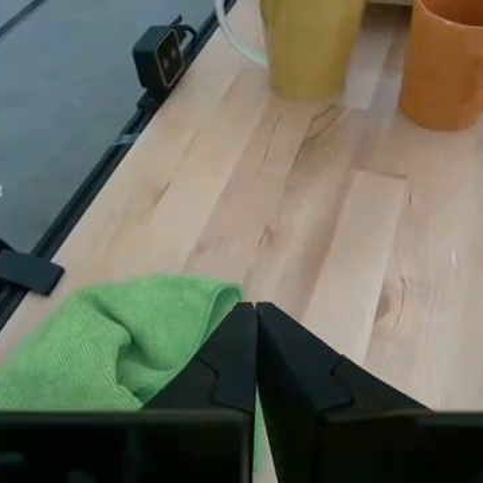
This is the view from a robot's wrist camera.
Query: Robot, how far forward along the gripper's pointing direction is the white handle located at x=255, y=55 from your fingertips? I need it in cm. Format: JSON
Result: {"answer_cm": 36.0}
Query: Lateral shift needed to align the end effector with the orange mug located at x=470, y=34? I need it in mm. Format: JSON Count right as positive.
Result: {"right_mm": 171}
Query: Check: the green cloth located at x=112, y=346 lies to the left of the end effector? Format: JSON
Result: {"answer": true}
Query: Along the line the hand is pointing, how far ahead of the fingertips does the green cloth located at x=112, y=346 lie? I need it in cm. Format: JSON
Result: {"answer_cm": 11.8}
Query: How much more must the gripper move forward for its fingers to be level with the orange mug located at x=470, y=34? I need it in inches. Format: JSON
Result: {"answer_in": 9.8}
